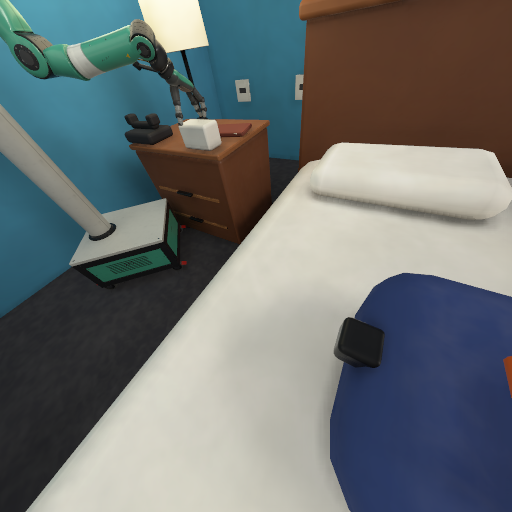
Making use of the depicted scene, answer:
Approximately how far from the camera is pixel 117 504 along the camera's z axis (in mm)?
331

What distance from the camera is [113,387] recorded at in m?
0.853

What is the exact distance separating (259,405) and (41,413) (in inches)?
43.82

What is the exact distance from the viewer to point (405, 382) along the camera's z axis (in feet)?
0.716

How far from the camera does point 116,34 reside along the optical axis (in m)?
0.578

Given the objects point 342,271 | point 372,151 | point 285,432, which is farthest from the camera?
point 372,151

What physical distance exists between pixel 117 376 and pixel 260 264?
898 millimetres

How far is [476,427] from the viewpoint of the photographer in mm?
180

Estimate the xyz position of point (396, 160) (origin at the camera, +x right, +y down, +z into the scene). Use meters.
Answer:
(0.562, -0.382, 0.741)

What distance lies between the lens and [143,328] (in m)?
1.024

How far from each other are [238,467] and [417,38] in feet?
4.894

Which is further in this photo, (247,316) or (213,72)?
(213,72)

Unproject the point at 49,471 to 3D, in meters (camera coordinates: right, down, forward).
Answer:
(-0.776, 0.810, 0.696)

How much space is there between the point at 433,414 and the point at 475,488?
48mm

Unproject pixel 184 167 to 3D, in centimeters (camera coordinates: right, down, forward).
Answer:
(-40.6, -50.3, 105.2)

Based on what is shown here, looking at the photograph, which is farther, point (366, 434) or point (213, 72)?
point (213, 72)

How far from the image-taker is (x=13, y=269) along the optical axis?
3.835ft

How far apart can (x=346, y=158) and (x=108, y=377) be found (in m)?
1.489

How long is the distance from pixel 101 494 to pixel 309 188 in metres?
1.112

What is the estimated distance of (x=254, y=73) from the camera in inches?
69.58

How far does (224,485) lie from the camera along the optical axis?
1.084 ft

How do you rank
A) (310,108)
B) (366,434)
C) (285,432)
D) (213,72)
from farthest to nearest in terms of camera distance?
(213,72) → (310,108) → (285,432) → (366,434)

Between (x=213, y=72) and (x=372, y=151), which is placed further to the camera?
(x=213, y=72)
